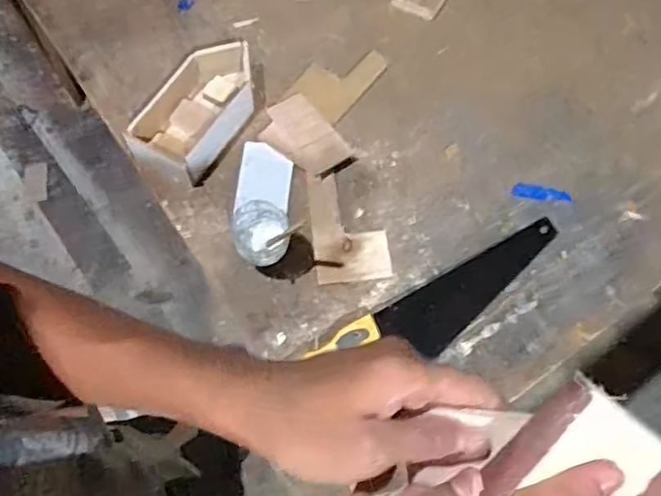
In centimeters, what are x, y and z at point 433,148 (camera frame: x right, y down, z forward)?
(14.0, -13.5, 84.0)

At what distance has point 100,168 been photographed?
1687 mm

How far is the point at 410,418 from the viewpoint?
293 mm

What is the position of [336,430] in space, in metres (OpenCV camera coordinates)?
(0.003, 0.082, 0.280)

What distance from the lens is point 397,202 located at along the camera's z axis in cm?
79.7

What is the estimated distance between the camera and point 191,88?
32.82 inches

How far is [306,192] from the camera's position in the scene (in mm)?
800

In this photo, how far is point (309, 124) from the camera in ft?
2.69

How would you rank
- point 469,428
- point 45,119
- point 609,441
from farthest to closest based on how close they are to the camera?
point 45,119
point 469,428
point 609,441

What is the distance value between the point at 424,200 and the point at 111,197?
3.654ft

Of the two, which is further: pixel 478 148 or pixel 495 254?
pixel 478 148

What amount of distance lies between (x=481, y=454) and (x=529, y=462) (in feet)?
0.11

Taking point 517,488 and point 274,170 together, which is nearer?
point 517,488

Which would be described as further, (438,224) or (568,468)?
(438,224)

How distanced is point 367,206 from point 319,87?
0.20 m

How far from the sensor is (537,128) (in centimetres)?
87.7

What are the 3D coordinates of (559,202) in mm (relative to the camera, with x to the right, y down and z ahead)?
(298, -59, 805)

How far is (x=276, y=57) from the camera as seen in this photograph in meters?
0.90

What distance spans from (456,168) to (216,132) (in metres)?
0.32

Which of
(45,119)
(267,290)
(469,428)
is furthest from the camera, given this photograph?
(45,119)

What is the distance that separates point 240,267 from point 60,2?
0.53 meters

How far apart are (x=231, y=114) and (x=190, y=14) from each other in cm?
23.0

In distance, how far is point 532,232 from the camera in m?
0.78
